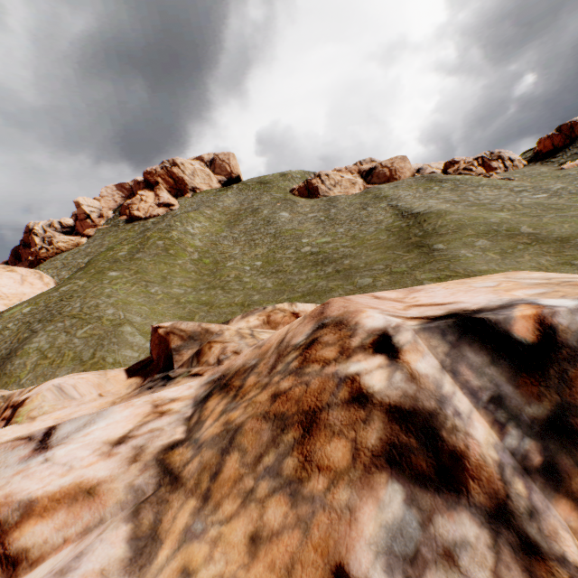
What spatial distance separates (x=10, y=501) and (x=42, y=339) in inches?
783

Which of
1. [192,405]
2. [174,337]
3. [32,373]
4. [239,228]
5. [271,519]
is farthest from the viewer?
[239,228]

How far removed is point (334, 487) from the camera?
2.18 metres

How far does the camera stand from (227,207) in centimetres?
6169

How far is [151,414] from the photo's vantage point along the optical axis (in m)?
4.25

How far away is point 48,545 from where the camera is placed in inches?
111

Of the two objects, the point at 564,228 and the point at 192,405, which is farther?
the point at 564,228

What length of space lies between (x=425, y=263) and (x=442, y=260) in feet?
3.49

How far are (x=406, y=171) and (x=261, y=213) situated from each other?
29.4m

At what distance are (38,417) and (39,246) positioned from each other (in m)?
82.5

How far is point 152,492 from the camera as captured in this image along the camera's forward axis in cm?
304

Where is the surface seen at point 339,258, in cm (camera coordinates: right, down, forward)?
(477, -288, 2752)

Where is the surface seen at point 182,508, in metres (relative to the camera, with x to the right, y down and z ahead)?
(-1.01, 2.09, 2.76)

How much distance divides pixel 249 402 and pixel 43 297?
30892 mm

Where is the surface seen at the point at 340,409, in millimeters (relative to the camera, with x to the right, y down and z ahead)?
(480, 1115, 2674)

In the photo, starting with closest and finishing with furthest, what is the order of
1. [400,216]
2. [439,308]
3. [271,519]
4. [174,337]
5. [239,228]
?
1. [271,519]
2. [439,308]
3. [174,337]
4. [400,216]
5. [239,228]

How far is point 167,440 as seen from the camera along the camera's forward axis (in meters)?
3.69

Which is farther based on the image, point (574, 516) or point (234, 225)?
point (234, 225)

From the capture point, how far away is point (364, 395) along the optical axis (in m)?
2.69

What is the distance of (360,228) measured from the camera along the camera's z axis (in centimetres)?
3431

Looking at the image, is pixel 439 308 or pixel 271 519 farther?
pixel 439 308

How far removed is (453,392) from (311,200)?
2266 inches

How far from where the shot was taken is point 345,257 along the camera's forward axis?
27.2 meters
